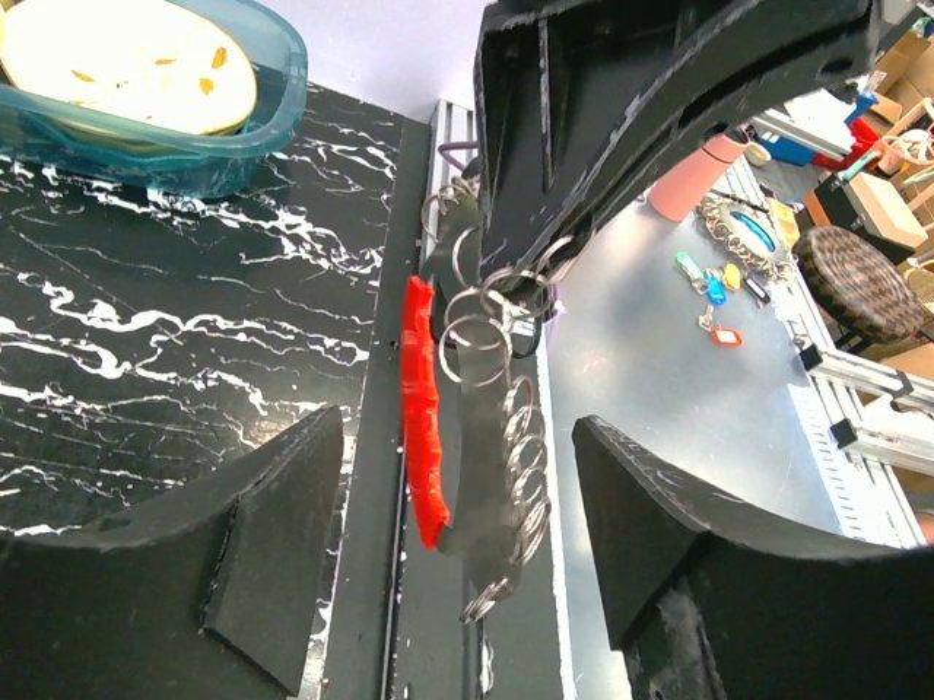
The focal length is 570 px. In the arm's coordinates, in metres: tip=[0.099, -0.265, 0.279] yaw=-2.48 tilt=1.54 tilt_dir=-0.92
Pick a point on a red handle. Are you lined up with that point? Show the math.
Red handle: at (426, 495)
Where the gripper would land if lowered vertically: (310, 642)
Offset right in the picture ~ 0.015 m
Offset up in the picture ~ 0.019 m
Picture right, in the arm's axes = (cos(yaw), sin(yaw)) = (cos(-2.48), sin(-2.48)) = (-0.789, -0.614)
Picture up, in the arm's axes = (-sin(yaw), cos(yaw)) = (0.614, -0.789)
Move = offset right * picture right + offset up * picture up = 0.015 * (-0.789, -0.614) + 0.019 * (0.614, -0.789) = (0.000, -0.024) m
Goal = tip + move = (0.099, -0.265) + (0.000, -0.024) = (0.099, -0.289) m
Distance to move = sqrt(0.000**2 + (-0.024)**2) = 0.024 m
Lined up (within 0.02 m)? 0.024 >= 0.02, so no
